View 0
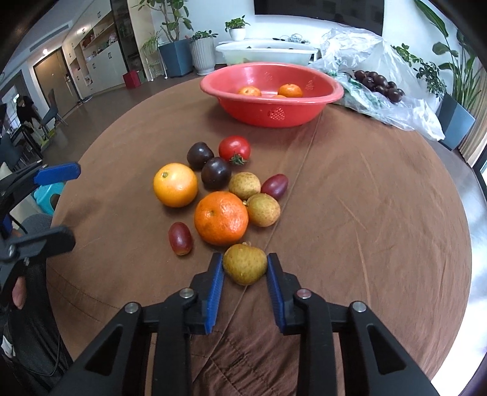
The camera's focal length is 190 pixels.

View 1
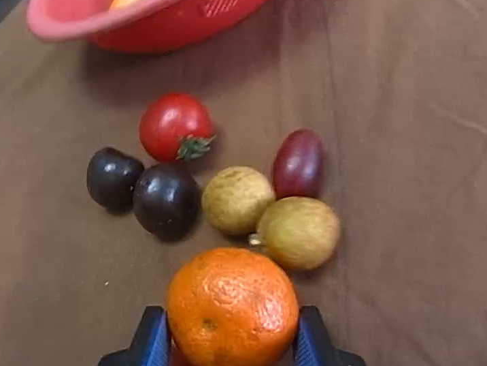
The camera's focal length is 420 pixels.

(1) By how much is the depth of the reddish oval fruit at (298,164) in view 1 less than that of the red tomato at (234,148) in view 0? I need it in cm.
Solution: 2.3 cm.
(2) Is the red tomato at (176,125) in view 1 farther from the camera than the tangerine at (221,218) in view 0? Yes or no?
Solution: Yes.
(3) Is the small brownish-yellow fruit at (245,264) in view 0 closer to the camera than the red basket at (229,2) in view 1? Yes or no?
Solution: Yes.
